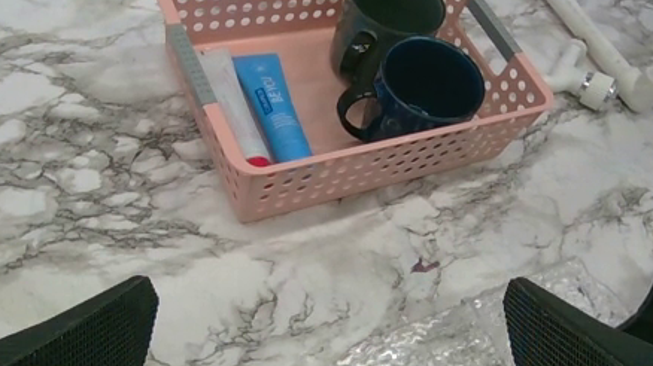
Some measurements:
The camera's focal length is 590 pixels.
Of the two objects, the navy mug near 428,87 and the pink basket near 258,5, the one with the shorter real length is the navy mug.
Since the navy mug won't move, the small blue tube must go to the right in the image to meet it.
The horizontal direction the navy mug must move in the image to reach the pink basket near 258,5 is left.
